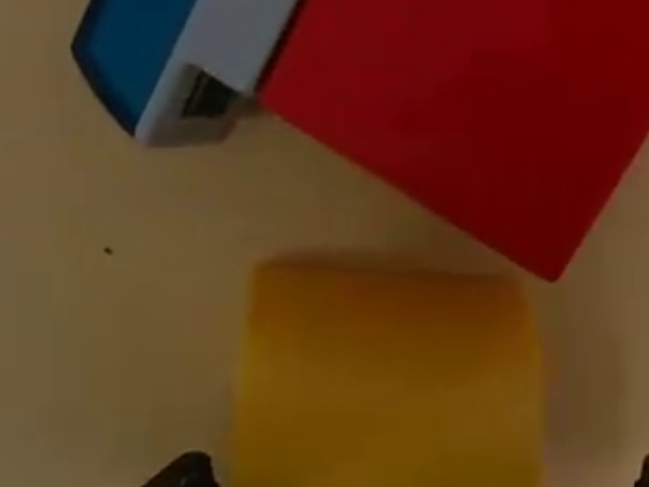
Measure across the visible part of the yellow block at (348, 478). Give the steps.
True size ~ 3.3 cm
Opposite edges: (223, 477), (539, 480)
Size in the image = sqrt((539 - 223)**2 + (480 - 477)**2) = 316 px
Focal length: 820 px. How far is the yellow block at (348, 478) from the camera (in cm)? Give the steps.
Distance = focal length * true size / size in the image = 820 * 3.3 / 316 = 8.6 cm
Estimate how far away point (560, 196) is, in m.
0.07
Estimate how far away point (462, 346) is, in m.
0.09
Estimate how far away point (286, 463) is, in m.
0.08
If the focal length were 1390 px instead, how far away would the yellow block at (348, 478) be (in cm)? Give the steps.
Distance = focal length * true size / size in the image = 1390 * 3.3 / 316 = 14.5 cm
